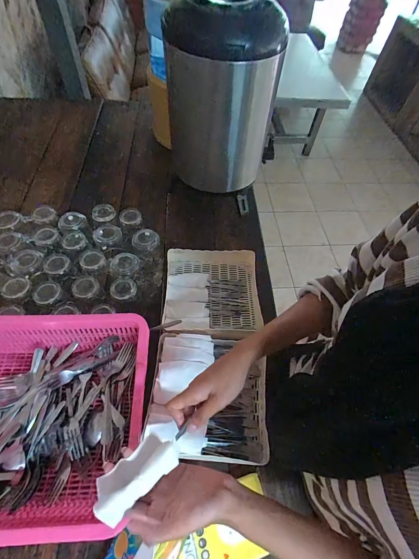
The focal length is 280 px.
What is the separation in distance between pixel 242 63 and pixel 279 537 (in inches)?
27.15

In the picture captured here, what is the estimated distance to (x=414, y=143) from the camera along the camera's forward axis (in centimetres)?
203.8

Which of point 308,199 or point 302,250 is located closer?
point 302,250

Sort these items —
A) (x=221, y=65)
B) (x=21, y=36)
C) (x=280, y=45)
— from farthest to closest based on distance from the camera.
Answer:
(x=21, y=36)
(x=280, y=45)
(x=221, y=65)

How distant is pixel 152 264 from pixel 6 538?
528 millimetres

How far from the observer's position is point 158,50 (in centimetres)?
81.2

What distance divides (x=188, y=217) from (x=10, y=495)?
2.231 ft

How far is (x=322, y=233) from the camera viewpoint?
177.6 centimetres

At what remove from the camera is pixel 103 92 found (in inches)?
61.30

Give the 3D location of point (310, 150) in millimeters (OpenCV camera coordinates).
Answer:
(765, -969, 2142)

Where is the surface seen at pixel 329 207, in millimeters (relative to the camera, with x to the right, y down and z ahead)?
(809, -478, 1893)

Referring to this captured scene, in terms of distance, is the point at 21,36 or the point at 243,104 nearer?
the point at 243,104

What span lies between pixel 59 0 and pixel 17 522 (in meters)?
1.388

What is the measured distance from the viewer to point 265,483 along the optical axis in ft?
1.509

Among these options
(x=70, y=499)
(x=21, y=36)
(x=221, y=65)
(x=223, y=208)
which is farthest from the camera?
(x=21, y=36)

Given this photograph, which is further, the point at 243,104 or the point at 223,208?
the point at 223,208

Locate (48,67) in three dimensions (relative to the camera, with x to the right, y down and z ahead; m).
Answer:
(-0.913, -1.193, 1.648)

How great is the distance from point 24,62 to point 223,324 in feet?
5.746

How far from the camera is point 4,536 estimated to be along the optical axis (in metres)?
0.331

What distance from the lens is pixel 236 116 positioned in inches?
26.11

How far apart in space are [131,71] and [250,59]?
1.726 meters

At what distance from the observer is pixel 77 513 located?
0.381 meters

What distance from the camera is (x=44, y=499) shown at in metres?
0.423
